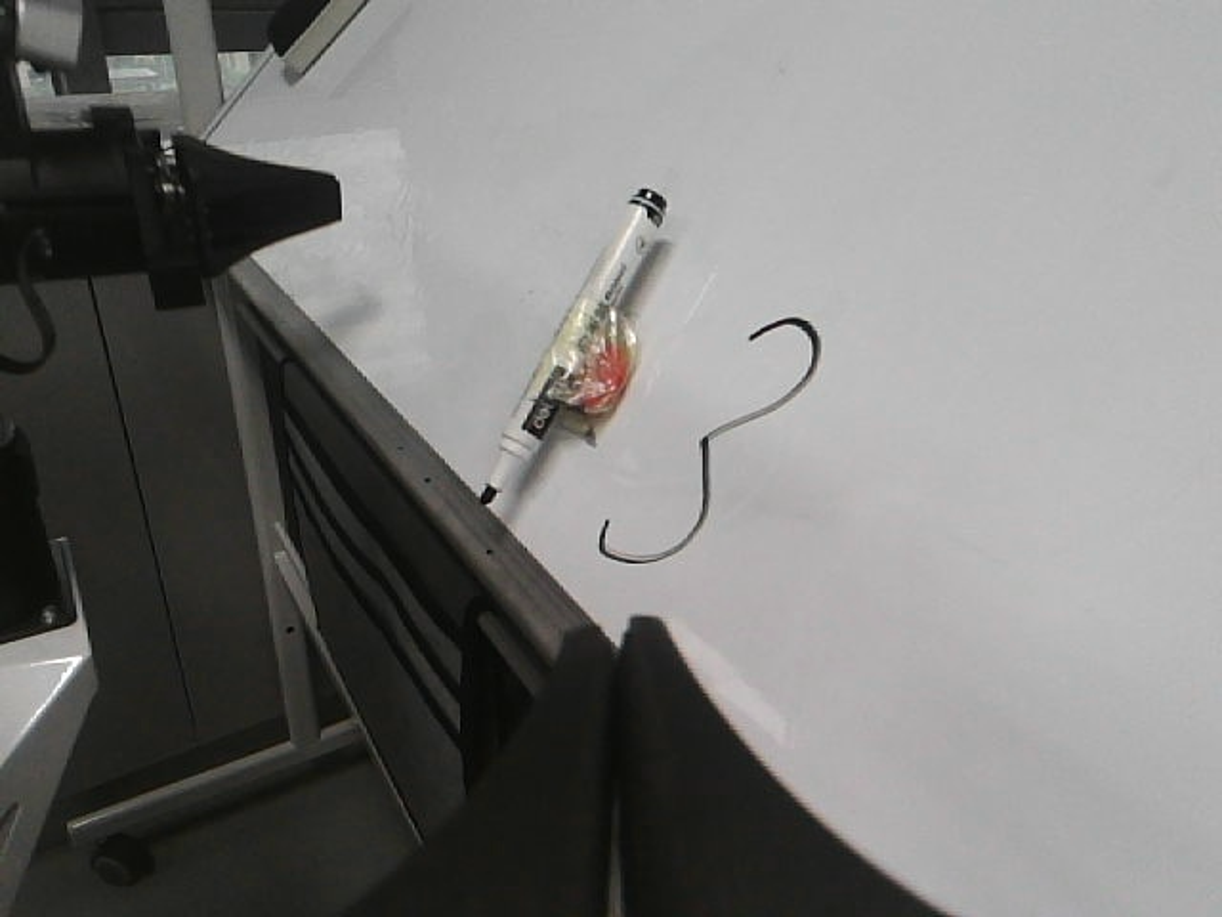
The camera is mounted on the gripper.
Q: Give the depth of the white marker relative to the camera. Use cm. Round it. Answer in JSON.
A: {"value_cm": 35}
